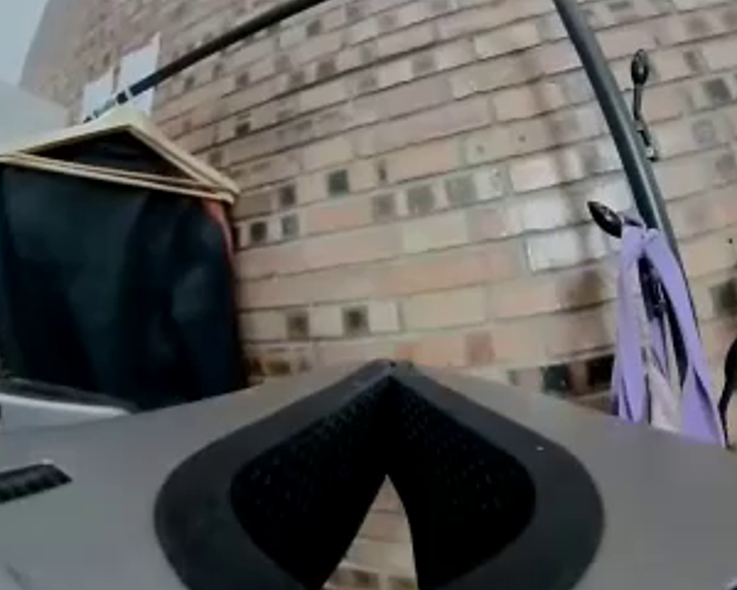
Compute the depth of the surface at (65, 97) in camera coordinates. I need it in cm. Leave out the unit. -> 116
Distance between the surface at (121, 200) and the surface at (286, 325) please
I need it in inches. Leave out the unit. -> 15
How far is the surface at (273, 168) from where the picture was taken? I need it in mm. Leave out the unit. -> 725
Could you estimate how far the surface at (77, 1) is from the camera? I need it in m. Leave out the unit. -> 1.25
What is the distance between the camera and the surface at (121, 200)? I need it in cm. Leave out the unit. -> 61
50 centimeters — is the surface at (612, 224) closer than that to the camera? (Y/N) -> Y
